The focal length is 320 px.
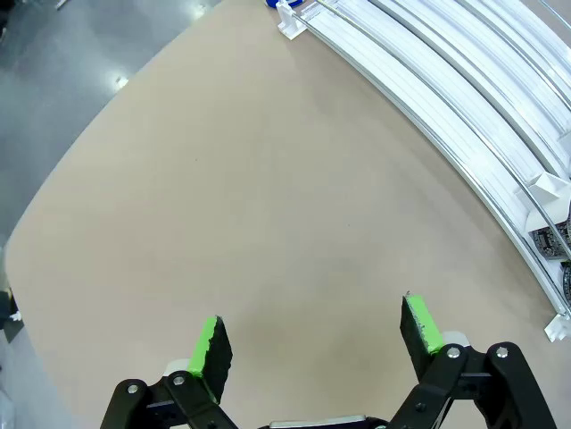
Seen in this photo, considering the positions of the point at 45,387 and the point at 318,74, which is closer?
the point at 318,74

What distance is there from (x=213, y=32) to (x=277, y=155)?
0.520ft

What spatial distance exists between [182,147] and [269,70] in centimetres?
10.6

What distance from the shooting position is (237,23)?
28.5cm

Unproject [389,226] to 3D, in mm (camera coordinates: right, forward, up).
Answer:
(80, 237, -6)

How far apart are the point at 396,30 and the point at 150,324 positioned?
349 millimetres

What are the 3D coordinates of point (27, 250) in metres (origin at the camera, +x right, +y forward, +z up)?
(-0.331, 0.320, -0.041)

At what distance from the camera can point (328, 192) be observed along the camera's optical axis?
0.817ft

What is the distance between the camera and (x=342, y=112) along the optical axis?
0.832 ft

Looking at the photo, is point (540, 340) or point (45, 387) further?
point (45, 387)

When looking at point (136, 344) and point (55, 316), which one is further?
point (55, 316)

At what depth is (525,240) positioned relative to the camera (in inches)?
8.05

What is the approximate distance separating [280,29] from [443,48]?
0.15m

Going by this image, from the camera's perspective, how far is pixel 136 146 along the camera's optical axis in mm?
292

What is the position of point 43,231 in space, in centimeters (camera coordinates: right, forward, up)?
(-29.3, 31.5, -1.4)

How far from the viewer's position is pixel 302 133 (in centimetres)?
25.8

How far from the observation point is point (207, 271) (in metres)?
0.26

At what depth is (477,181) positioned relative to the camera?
218 mm

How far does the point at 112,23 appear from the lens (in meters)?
1.52

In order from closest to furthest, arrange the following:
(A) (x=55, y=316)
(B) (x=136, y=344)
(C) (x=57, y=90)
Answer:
(B) (x=136, y=344) → (A) (x=55, y=316) → (C) (x=57, y=90)

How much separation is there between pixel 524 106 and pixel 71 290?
1.585ft

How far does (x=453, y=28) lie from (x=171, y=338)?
385 millimetres

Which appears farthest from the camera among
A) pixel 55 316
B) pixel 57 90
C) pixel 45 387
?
pixel 57 90
